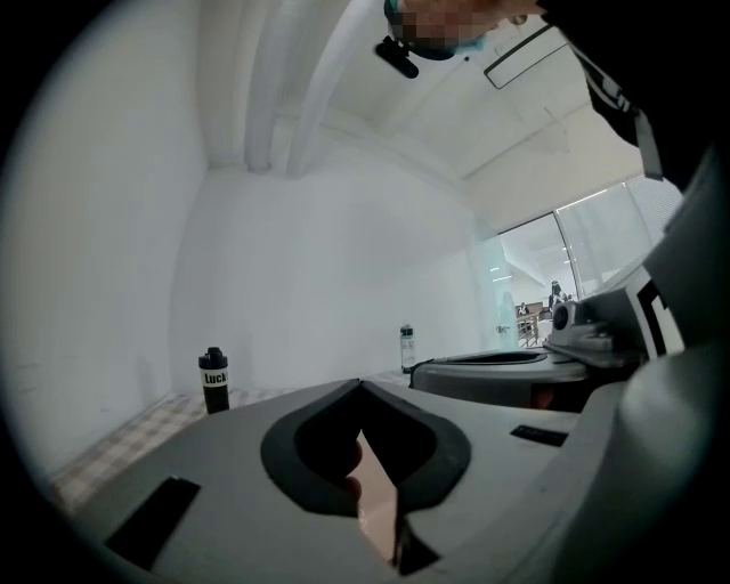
Say whether the surface at <402, 309> is located less than 500 millimeters from the camera that shot this.
(1) No
(2) Yes
(1)
Give the 3D distance separating the surface at <327, 341> and the surface at <362, 211>.
(1) 542 millimeters
(2) 302 millimeters
(1)
I'd like the distance from the camera to the surface at <354, 240>.
(1) 651 millimeters
(2) 348 millimeters
(1)
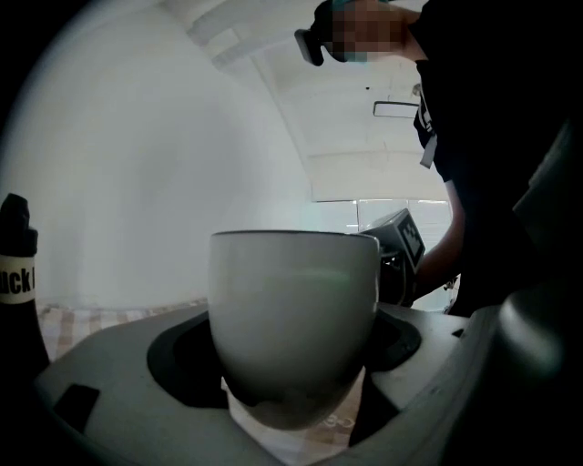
Say whether the surface at <216, 126> is located less than 200 millimeters from the camera that shot this.
(1) Yes
(2) No
(2)
Give the 3D distance separating the surface at <307, 139> and the surface at <219, 181>.
(1) 1109 millimeters
(2) 2290 millimeters
(2)
I'd like the distance from the camera to the surface at <327, 152>.
(1) 3852 millimeters
(2) 2546 millimeters
(3) 5830 millimeters
(4) 1682 millimeters
(2)
